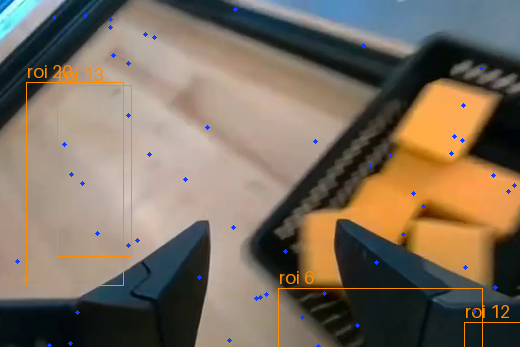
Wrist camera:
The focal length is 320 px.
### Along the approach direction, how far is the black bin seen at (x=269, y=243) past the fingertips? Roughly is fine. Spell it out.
forty millimetres

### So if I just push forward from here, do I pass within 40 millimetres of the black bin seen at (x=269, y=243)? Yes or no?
yes

